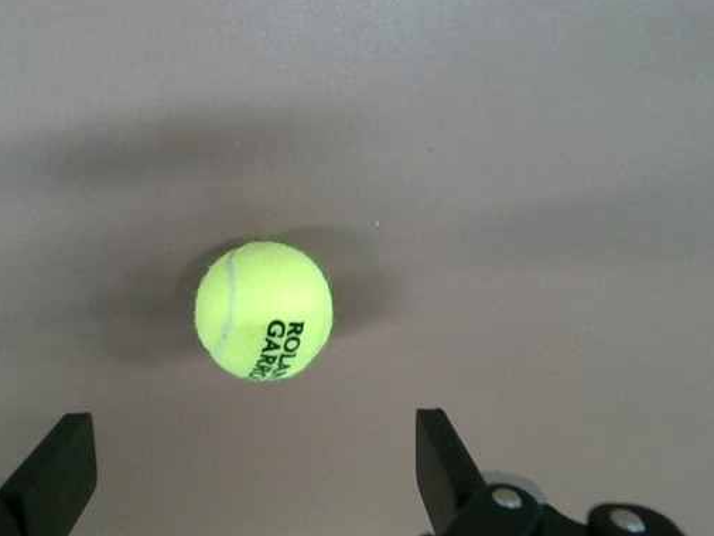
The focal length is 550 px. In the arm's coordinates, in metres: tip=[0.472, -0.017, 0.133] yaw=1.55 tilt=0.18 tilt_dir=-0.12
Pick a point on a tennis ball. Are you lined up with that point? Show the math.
Tennis ball: pixel (265, 301)
Spot straight below the gripper: (268, 302)
Error right in the picture ≈ -0.001 m
Error up in the picture ≈ 0.000 m
Picture right, in the arm's axes = (cos(yaw), sin(yaw)) = (cos(1.55), sin(1.55)) = (0.021, 1.000)
Picture up, in the arm's axes = (-sin(yaw), cos(yaw)) = (-1.000, 0.021)
Move = error right · picture right + error up · picture up = -0.001 · (0.021, 1.000) + 0.000 · (-1.000, 0.021) = (0.000, -0.001) m
Goal = tip + move = (0.472, -0.017) + (0.000, -0.001) = (0.472, -0.018) m
Distance to move = √(0.000² + (-0.001)²) = 0.001 m
Lined up (within 0.02 m)? 0.001 < 0.02, so yes
